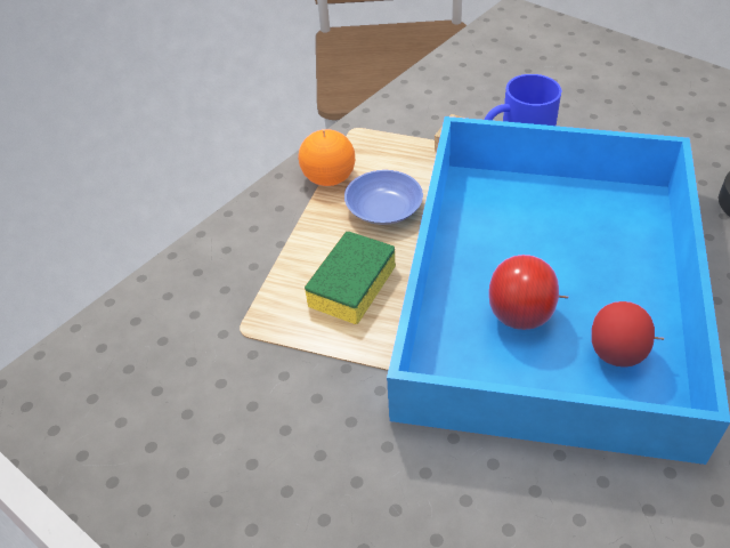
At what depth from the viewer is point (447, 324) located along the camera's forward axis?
31.43 inches

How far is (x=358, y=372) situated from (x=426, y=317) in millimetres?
98

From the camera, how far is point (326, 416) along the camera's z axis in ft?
2.420

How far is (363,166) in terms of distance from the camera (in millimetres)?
991

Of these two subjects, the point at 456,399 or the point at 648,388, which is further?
the point at 648,388

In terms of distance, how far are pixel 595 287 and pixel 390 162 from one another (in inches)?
12.87

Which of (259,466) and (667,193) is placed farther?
(667,193)

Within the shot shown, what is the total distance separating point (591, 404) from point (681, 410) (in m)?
0.077

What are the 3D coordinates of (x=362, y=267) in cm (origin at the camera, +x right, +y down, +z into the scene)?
(-0.3, -0.7, 82.0)

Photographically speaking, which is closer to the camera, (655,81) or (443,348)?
(443,348)

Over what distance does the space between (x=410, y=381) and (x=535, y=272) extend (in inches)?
7.04

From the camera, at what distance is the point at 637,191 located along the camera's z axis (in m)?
0.925

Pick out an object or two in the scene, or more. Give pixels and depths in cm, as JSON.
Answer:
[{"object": "sponge", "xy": [350, 276], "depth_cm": 81.2}, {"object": "bowl", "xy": [383, 196], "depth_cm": 94.1}]

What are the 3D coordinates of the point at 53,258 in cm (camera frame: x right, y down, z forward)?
(-90.9, -4.5, 222.8)

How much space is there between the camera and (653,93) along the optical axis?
1.075 m

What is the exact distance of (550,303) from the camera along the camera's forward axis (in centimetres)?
74.0

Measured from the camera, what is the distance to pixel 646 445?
66.9 centimetres

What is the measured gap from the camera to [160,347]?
808 millimetres
